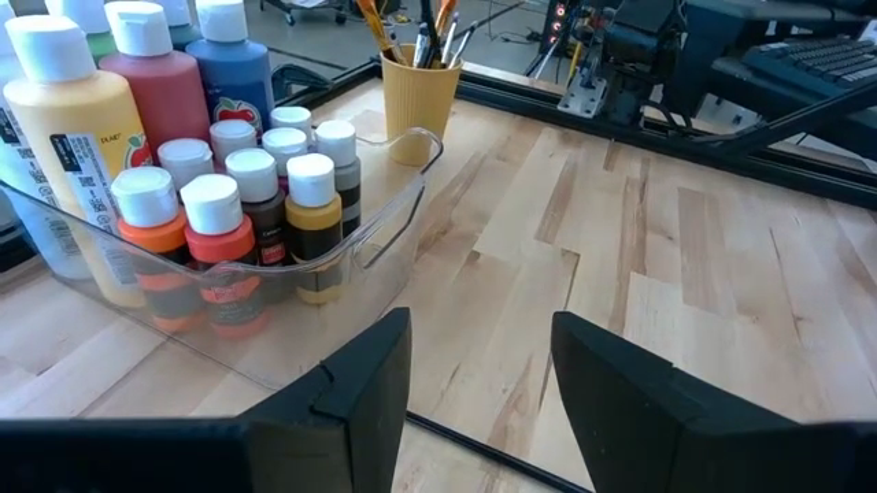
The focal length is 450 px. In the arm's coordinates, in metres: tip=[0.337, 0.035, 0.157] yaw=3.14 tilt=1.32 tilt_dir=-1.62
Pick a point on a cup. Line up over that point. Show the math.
Cup: pixel (420, 91)
Going straight down, the gripper lands: below the image
Gap right in the image ≈ -0.026 m
Gap up in the image ≈ 0.357 m
Image right, in the arm's axes = (cos(yaw), sin(yaw)) = (cos(3.14), sin(3.14)) = (-1.000, 0.002)
Image up, in the arm's axes = (-sin(yaw), cos(yaw)) = (-0.002, -1.000)
Move = gap right × image right + gap up × image up = -0.026 × (-1.000, 0.002) + 0.357 × (-0.002, -1.000) = (0.025, -0.357) m
Target = tip + move = (0.337, 0.035) + (0.025, -0.357) = (0.362, -0.322) m
Length of the move = √(0.025² + (-0.357)²) = 0.358 m
Already lined up (within 0.02 m)? 0.358 ≥ 0.02, so no
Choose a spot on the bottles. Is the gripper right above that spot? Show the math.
Bottles: pixel (225, 206)
Going straight down, the gripper lands: below the image
Gap right in the image ≈ -0.114 m
Gap up in the image ≈ 0.119 m
Image right, in the arm's axes = (cos(yaw), sin(yaw)) = (cos(3.14), sin(3.14)) = (-1.000, 0.002)
Image up, in the arm's axes = (-sin(yaw), cos(yaw)) = (-0.002, -1.000)
Move = gap right × image right + gap up × image up = -0.114 × (-1.000, 0.002) + 0.119 × (-0.002, -1.000) = (0.114, -0.119) m
Target = tip + move = (0.337, 0.035) + (0.114, -0.119) = (0.451, -0.084) m
Length of the move = √(0.114² + (-0.119)²) = 0.165 m
Lined up (within 0.02 m)? 0.165 ≥ 0.02, so no
